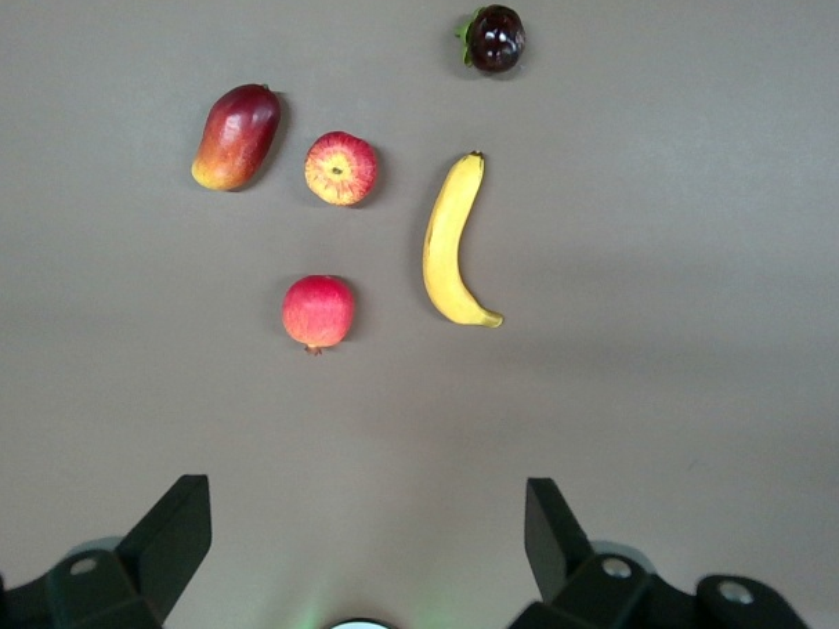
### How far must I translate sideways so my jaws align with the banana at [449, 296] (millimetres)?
Looks like 62 mm to the right.

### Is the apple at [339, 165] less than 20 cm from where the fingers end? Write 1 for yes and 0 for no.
0

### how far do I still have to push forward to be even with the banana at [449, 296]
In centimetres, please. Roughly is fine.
About 42 cm along the axis.

